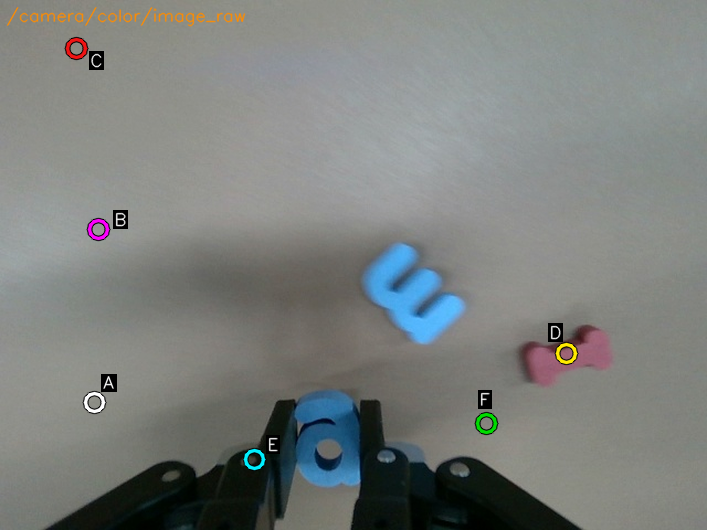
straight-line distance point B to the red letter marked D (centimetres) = 19
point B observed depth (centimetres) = 16
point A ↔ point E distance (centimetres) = 9
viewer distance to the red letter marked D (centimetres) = 17
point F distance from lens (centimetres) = 18
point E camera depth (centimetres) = 12
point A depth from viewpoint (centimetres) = 17
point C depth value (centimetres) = 15
